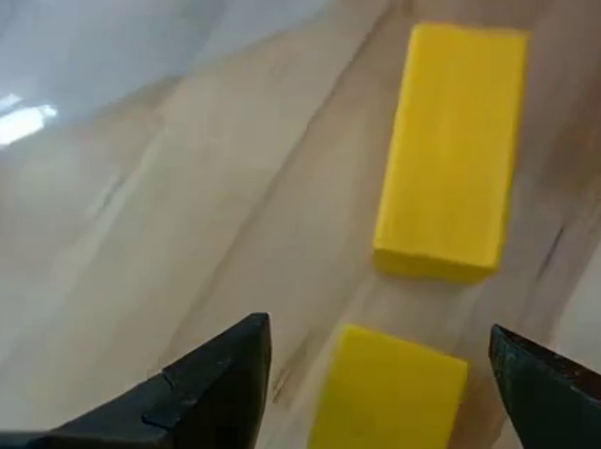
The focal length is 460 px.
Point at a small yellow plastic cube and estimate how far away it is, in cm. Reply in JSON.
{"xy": [387, 408], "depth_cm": 10.4}
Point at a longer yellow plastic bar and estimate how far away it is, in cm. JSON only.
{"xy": [451, 147], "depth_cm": 11.4}
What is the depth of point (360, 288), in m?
0.14
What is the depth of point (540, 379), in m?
0.08
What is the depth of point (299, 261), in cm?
13.9
